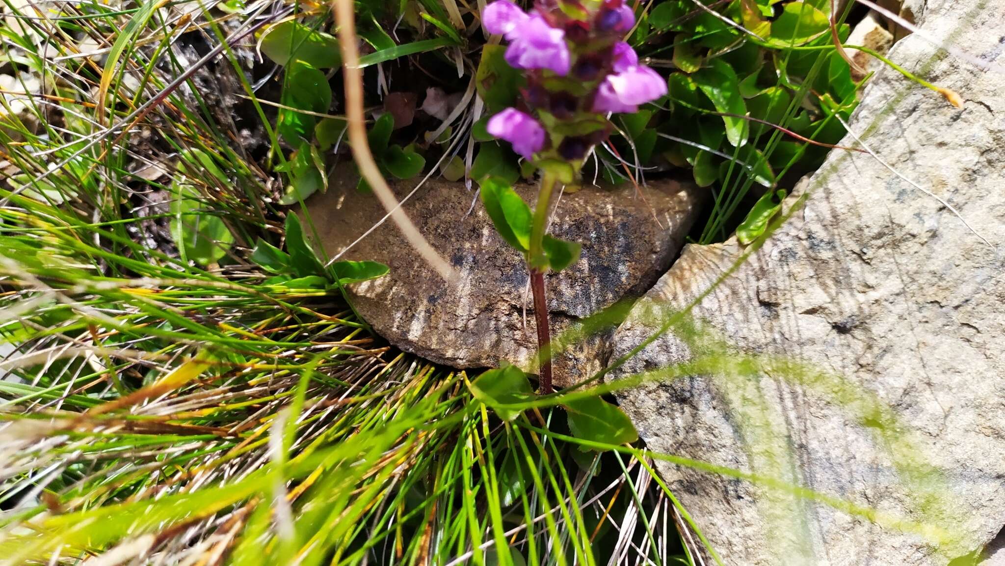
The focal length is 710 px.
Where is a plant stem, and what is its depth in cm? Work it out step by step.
Location: (540, 279)
Endpoints: (542, 394), (543, 172)
Span in the image = √((543 − 542)² + (394 − 172)²) = 222 px
Actual span ≈ 4.5 cm
Distance from the camera = focal length × actual span ÷ span in the image = 710 × 4.5 ÷ 222 = 14.4 cm
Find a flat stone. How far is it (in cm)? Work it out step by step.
Location: (500, 270)
Endpoints: (331, 255), (675, 255)
Span in the image = 675 − 331 = 344 px
Actual span ≈ 9.4 cm
Distance from the camera = focal length × actual span ÷ span in the image = 710 × 9.4 ÷ 344 = 19.4 cm
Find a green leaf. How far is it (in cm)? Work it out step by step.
Location: (404, 50)
Endpoints: (360, 62), (452, 39)
Span in the image = √((452 − 360)² + (62 − 39)²) = 95 px
Actual span ≈ 2.4 cm
Distance from the camera = focal length × actual span ÷ span in the image = 710 × 2.4 ÷ 95 = 17.9 cm
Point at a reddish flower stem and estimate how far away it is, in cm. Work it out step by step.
Location: (542, 329)
Endpoints: (536, 269), (548, 394)
Span in the image = √((548 − 536)² + (394 − 269)²) = 126 px
Actual span ≈ 2.9 cm
Distance from the camera = focal length × actual span ÷ span in the image = 710 × 2.9 ÷ 126 = 16.3 cm
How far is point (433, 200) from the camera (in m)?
0.20
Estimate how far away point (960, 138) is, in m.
0.17
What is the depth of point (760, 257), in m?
0.18
